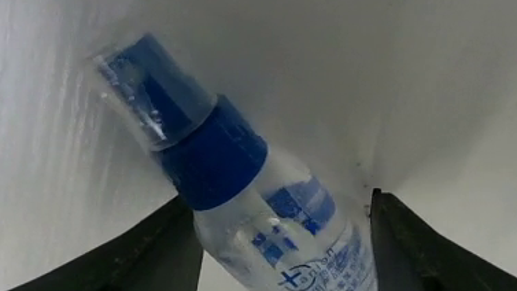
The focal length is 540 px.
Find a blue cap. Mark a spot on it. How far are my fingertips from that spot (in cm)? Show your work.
Where the fingertips would meet: pixel (285, 203), depth ≈ 14.9 cm
Blue cap: pixel (202, 142), depth ≈ 11.7 cm
Forward = object depth − fingertip depth = 11.7 − 14.9 = -3.2 cm
Right of the fingertips ≈ -1.7 cm
Down from the fingertips ≈ -1.7 cm
Total distance = √(forward² + right² + down²) = √((-3.2)² + (-1.7)² + (-1.7)²) = 4.0 cm
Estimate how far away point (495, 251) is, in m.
0.17
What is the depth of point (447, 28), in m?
0.13
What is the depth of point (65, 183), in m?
0.14
